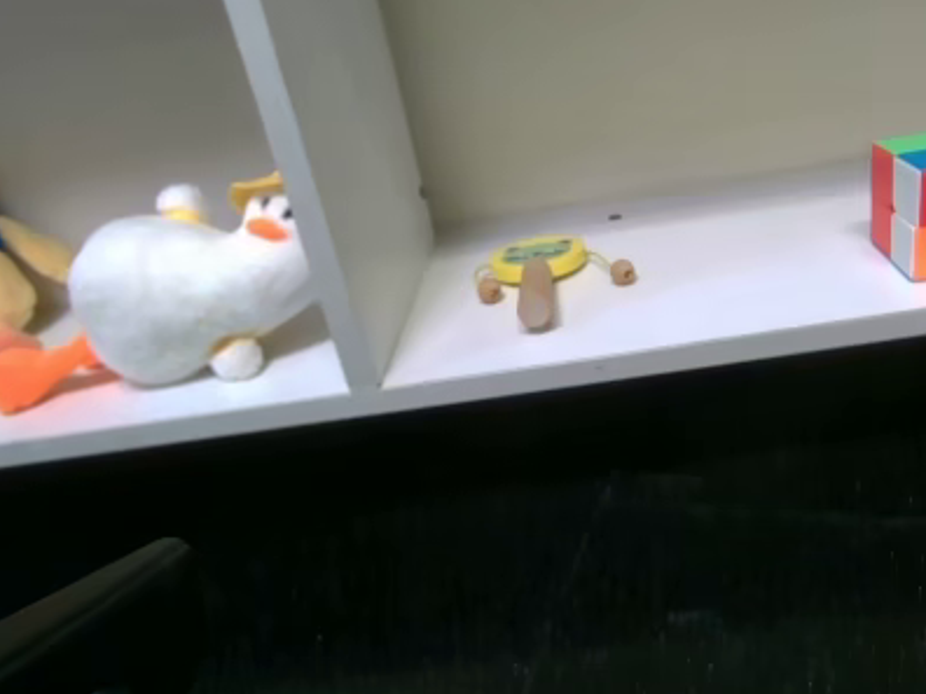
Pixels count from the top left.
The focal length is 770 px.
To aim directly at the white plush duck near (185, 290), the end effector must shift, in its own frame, down.
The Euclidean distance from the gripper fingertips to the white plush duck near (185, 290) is 0.279 meters.
